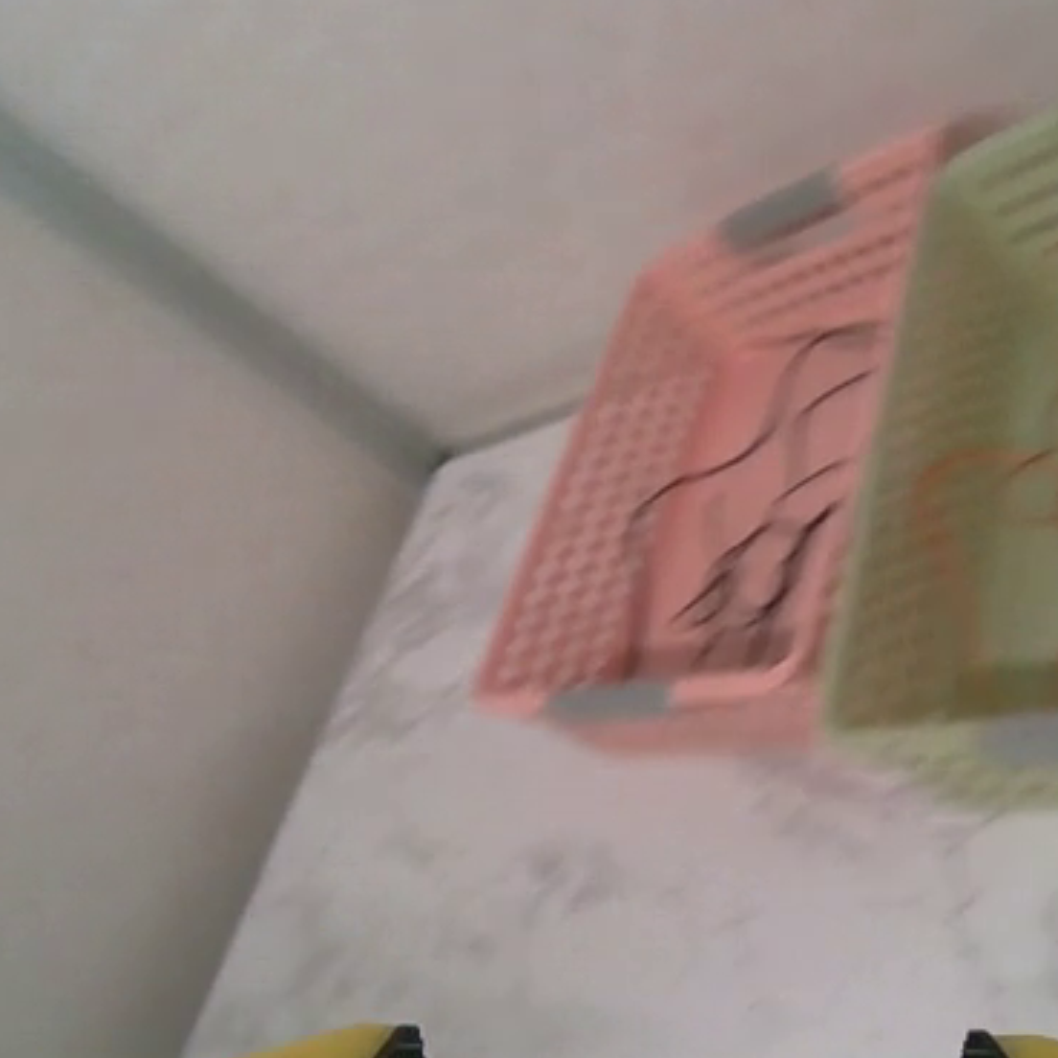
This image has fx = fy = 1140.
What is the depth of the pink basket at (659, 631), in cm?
58.1
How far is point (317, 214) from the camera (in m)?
0.75
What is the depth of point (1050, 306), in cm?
52.9
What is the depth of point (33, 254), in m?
0.79
